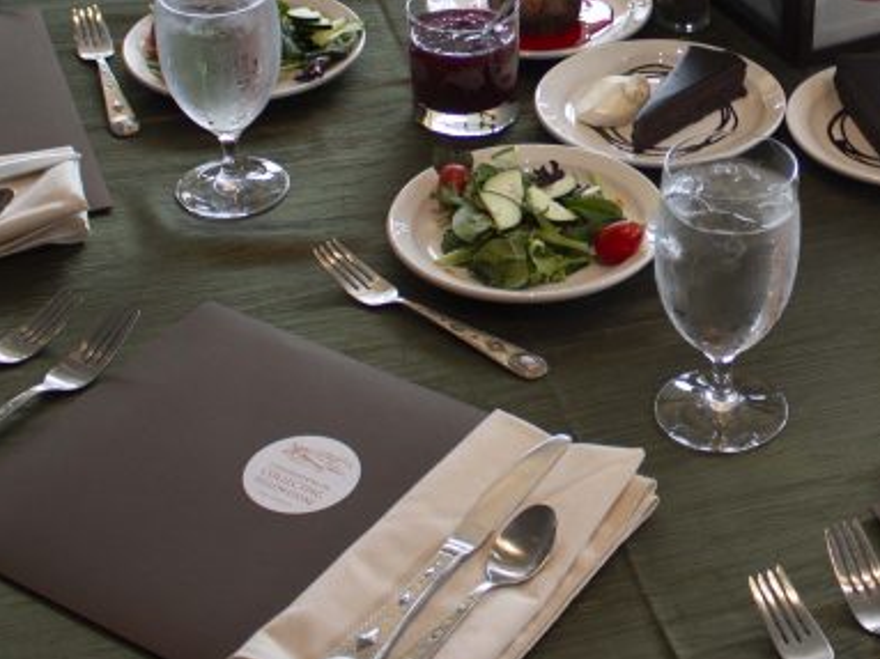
### narrower than 0.1 m, the stemmed water glass seen at (724, 288)? Reply YES or NO.
YES.

### Range to the stemmed water glass seen at (724, 288) (metres)? Tell me briefly.
1.3 m or so.

